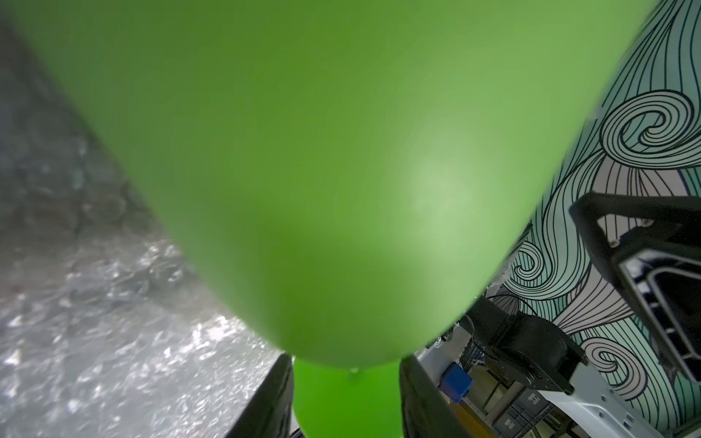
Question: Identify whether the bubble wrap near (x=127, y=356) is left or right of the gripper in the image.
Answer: left

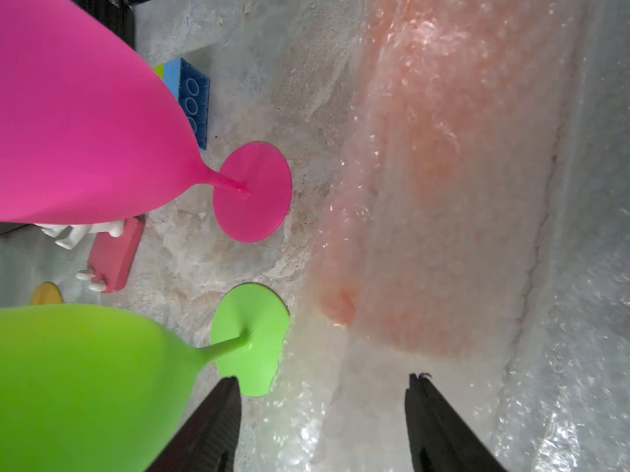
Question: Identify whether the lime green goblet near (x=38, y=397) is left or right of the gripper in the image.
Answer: left

